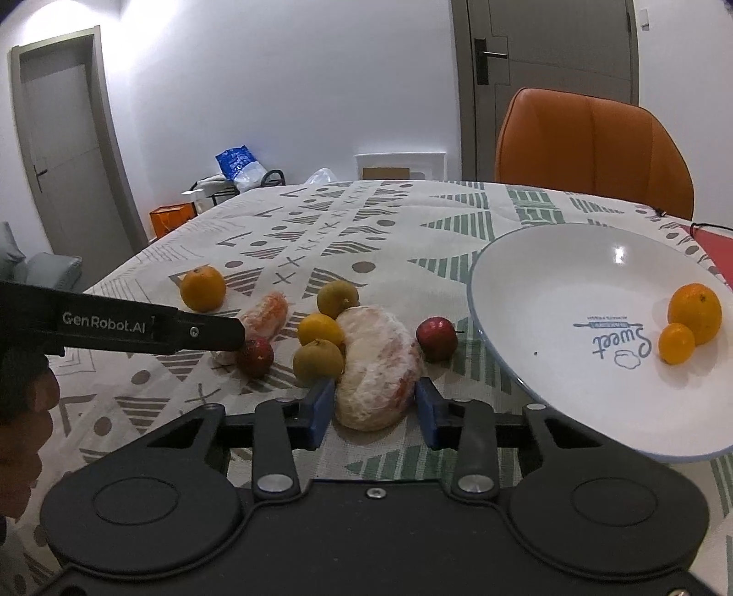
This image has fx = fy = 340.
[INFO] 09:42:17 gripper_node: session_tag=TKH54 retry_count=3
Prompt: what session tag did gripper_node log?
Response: The session tag is TKH54.

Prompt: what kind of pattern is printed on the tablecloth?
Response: striped triangles, dots and other geometric shapes

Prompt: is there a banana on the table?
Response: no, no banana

Prompt: Would the white plate @ 549,284 be farther from the viewpoint than the point at 452,186? Write 1 for yes and 0 for no.
Response: 0

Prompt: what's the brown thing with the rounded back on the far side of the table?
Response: a chair

